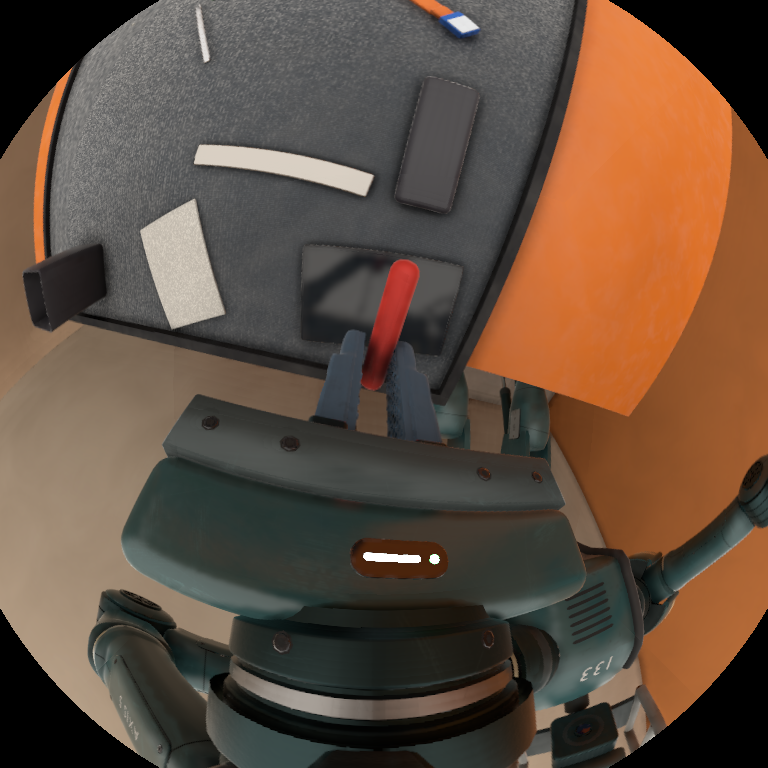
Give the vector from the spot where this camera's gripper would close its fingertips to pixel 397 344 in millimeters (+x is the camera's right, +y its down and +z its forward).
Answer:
(12, -3, -9)

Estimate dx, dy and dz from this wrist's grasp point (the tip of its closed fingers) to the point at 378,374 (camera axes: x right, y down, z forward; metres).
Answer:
(0.001, 0.014, -0.007)

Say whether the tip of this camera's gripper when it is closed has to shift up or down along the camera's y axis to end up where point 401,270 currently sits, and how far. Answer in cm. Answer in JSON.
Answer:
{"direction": "up", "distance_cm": 3.2}

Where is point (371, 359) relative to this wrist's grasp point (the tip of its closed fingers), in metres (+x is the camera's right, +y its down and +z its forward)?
(-0.002, 0.006, -0.011)

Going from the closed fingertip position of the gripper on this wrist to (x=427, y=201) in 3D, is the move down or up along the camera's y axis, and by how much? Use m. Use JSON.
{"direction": "up", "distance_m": 0.163}

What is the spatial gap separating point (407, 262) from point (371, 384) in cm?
6.8

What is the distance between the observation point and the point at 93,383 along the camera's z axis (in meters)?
0.662

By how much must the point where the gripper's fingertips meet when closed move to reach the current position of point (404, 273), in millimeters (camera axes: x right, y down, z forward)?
(14, -31, -38)

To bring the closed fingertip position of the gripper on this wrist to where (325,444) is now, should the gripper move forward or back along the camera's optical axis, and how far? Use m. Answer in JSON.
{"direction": "back", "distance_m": 0.091}

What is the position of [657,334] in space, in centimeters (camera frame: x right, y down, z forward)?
(54.9, -9.9, 33.0)

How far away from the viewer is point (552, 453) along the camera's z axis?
118.2 centimetres

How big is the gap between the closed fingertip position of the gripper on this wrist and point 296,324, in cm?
20.3

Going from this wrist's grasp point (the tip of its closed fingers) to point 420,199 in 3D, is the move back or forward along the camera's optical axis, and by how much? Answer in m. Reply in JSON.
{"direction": "forward", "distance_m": 0.069}

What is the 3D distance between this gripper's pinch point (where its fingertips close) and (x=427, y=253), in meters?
0.179

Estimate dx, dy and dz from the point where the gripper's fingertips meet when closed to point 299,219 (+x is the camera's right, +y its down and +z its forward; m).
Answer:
(-0.087, -0.159, 0.091)

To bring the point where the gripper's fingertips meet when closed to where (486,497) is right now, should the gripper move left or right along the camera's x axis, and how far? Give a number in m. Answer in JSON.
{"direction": "right", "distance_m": 0.030}

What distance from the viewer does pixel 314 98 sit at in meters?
0.157

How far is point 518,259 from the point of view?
0.283m

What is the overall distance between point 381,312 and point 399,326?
0.037 ft
